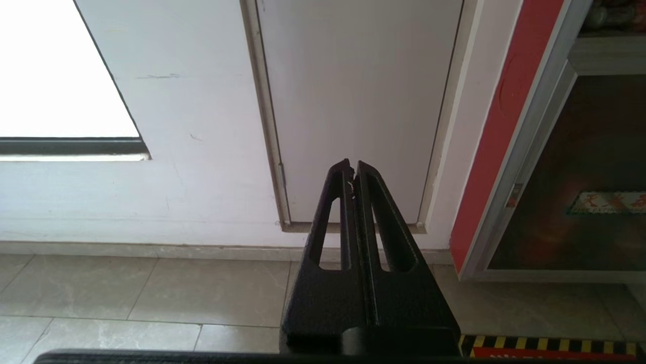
How far does the camera sit from the white door near x=358, y=101?
A. 467 mm
B. 975 mm
C. 2032 mm
B
what's the real distance the white door near x=358, y=101 to the spot at pixel x=231, y=224
A. 312 mm
B. 473 mm
C. 717 mm
C
How far away from the viewer does the spot at pixel x=390, y=70 sit?
A. 532 mm
B. 311 mm
C. 909 mm
D. 182 mm
C
Which is nearest the camera out of the spot at pixel x=454, y=51 and the spot at pixel x=59, y=112?
A. the spot at pixel x=59, y=112
B. the spot at pixel x=454, y=51
B
Checking: how far is the spot at pixel x=23, y=238 from my camera right now?
A. 671 mm
B. 1470 mm
C. 3221 mm
B
The spot at pixel x=124, y=308: less than 700 mm from camera?
A. No
B. Yes
A
